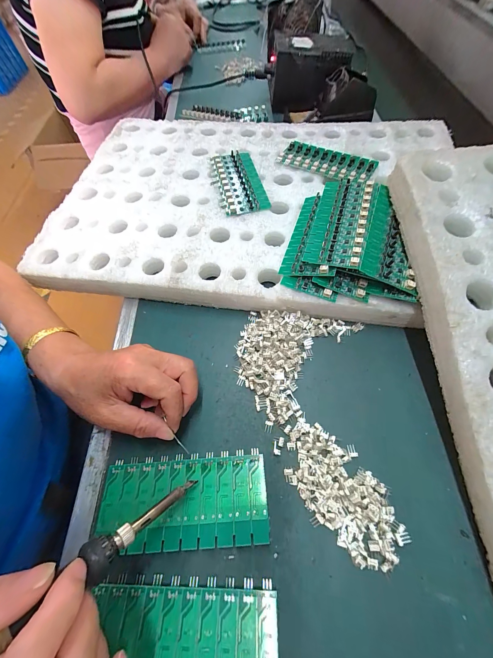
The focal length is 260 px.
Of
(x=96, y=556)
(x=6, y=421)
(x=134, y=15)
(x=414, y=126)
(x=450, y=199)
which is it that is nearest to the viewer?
(x=96, y=556)

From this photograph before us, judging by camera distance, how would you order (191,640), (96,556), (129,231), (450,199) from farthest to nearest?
(129,231) → (450,199) → (191,640) → (96,556)

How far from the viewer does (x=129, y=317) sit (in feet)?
1.040

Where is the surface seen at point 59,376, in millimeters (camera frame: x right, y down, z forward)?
(-163, 42, 228)

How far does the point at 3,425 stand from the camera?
0.702 feet

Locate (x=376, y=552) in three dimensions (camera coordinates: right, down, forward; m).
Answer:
(0.101, 0.173, 0.203)

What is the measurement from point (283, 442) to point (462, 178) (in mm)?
315

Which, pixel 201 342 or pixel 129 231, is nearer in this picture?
pixel 201 342

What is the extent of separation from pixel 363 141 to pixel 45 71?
28.96 inches

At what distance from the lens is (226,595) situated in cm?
19.2

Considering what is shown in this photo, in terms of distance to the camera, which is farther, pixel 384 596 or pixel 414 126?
pixel 414 126

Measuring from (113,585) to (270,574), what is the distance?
4.71 inches

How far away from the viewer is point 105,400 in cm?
21.6

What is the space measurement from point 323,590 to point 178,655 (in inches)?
4.28

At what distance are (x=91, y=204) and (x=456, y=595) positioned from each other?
1.835ft

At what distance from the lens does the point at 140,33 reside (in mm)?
582

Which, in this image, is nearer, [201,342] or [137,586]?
[137,586]

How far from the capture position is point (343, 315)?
0.290m

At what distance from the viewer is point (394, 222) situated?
28.7 centimetres

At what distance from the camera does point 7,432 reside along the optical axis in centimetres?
21.8

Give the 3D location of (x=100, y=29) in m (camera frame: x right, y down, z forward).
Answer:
(-0.295, -0.605, 0.528)

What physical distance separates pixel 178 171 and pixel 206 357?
0.305 m

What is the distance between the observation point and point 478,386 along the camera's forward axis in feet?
0.660
